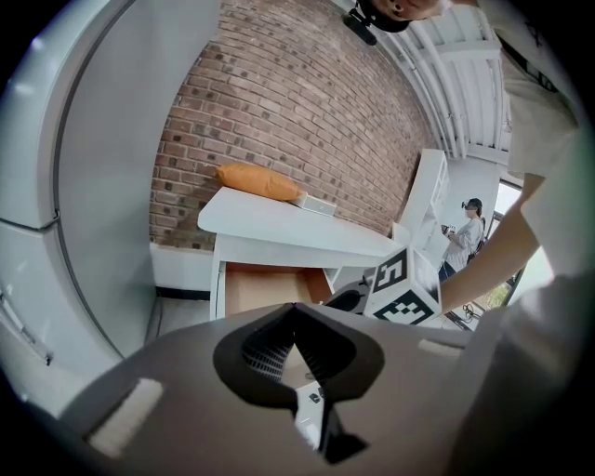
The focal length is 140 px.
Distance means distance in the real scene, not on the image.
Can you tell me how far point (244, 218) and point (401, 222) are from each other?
71.86 inches

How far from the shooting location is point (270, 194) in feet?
2.004

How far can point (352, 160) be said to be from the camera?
3.003 ft

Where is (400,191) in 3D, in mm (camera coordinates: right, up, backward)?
(1215, 521, -1356)

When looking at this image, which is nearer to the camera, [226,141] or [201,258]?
[226,141]

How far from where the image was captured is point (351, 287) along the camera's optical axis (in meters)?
0.236

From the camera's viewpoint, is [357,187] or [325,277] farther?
[357,187]

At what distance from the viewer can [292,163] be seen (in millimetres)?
748

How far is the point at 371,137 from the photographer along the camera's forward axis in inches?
35.38

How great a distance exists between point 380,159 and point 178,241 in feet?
5.263

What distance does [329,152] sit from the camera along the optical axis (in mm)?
813

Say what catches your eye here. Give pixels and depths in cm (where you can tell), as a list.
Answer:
- orange cushion (258, 181): 55.9 cm
- tall grey cabinet (112, 185)
- brick wall (278, 101)
- drawer (264, 288): 39.2 cm

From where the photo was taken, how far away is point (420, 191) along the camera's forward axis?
49.34 inches

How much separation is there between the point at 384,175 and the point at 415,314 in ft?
4.635

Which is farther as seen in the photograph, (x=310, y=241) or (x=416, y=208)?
(x=416, y=208)

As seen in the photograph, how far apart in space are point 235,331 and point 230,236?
0.190 metres

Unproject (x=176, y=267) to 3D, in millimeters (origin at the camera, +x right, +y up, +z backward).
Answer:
(-663, -175, -640)

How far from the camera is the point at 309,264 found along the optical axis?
326 mm
